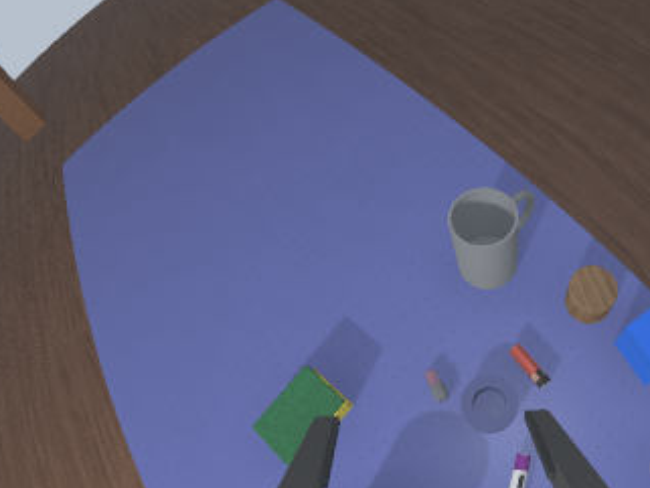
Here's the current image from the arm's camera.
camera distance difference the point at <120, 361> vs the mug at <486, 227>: 0.13 meters.
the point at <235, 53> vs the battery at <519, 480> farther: The point at <235, 53>.
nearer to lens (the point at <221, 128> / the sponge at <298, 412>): The sponge at <298, 412>.
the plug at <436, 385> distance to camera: 0.43 meters.
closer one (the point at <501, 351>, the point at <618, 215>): The point at <501, 351>.
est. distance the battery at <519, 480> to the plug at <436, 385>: 0.13 meters.
